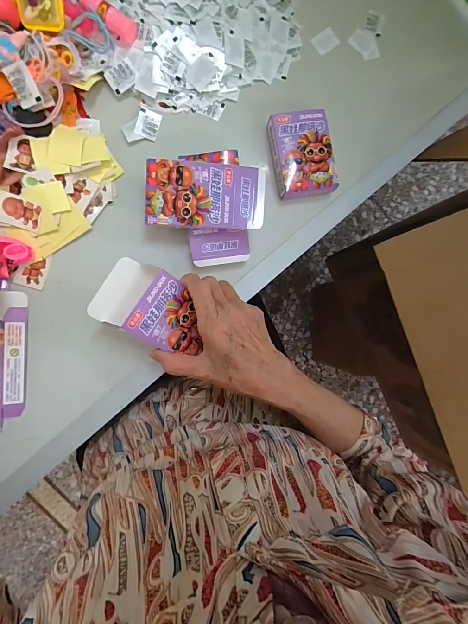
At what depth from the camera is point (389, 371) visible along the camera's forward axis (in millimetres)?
691

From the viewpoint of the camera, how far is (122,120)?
34.9 centimetres

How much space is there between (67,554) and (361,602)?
0.696ft

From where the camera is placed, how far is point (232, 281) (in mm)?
368

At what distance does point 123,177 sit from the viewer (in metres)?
0.35

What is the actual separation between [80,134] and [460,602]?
48.9 cm

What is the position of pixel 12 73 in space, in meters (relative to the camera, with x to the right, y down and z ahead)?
(-0.201, -0.216, 0.282)

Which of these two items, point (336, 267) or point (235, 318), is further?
point (336, 267)

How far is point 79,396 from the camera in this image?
341mm

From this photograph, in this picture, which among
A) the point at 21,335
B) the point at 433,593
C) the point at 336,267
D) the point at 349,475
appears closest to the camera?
the point at 433,593

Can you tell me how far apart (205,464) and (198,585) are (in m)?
0.09

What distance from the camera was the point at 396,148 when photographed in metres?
0.40

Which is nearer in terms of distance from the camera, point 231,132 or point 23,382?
point 23,382

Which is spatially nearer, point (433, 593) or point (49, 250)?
point (433, 593)

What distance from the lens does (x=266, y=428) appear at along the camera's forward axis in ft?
1.09

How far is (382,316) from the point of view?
62.3 cm

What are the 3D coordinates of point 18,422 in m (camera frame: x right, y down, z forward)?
(-0.231, 0.118, 0.333)

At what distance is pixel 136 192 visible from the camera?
0.35 meters

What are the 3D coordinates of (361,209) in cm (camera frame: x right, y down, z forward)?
(44.2, -35.5, 108.1)

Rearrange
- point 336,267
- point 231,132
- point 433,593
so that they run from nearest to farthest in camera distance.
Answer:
point 433,593 < point 231,132 < point 336,267

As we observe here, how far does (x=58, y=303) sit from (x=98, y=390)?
0.10 meters

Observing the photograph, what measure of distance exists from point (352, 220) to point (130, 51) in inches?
35.42

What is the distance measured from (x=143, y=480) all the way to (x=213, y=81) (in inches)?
16.41
